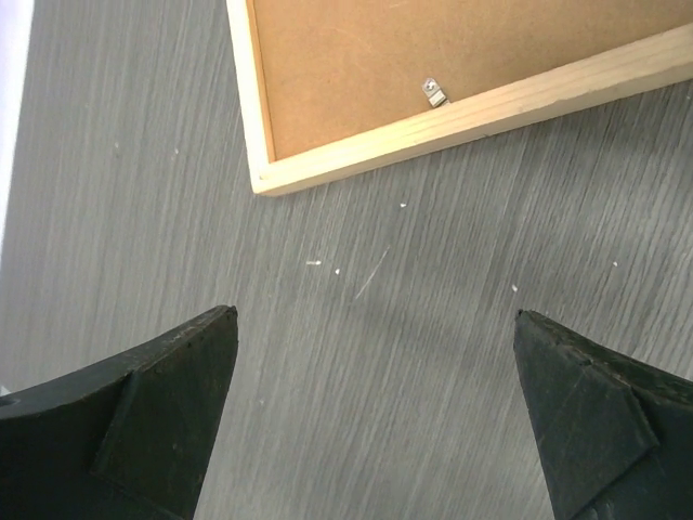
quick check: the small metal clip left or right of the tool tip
right
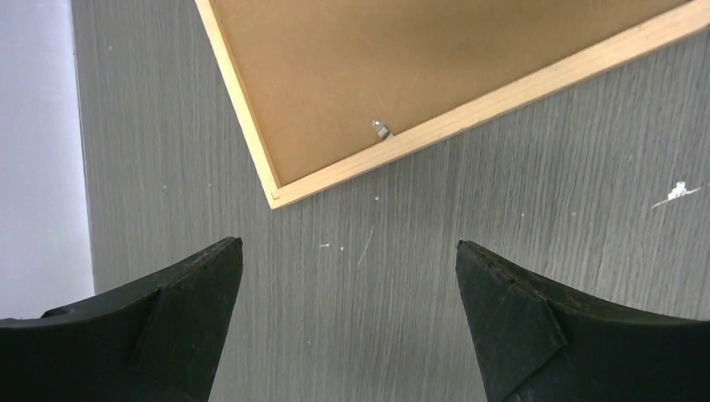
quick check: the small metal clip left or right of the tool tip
right
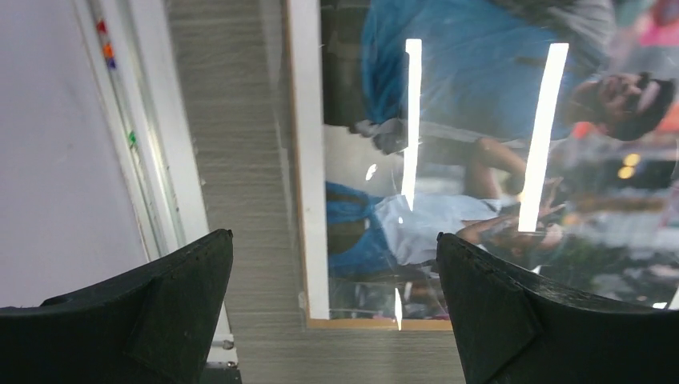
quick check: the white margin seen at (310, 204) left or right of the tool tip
left
